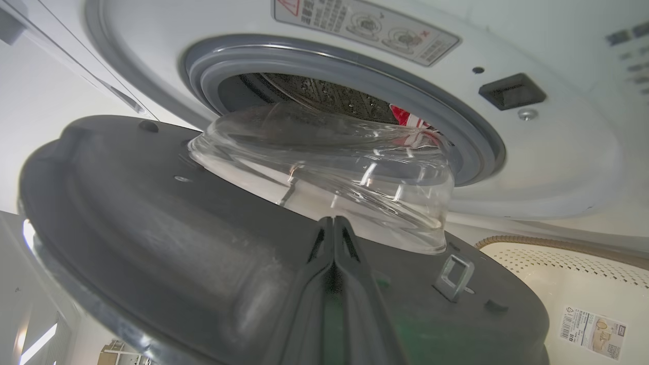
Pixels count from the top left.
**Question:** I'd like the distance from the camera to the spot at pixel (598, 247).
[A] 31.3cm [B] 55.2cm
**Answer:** A

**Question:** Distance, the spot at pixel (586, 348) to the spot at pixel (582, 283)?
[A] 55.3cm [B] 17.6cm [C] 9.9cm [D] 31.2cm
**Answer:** C

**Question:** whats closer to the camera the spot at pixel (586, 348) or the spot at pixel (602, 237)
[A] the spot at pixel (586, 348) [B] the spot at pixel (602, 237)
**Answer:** B

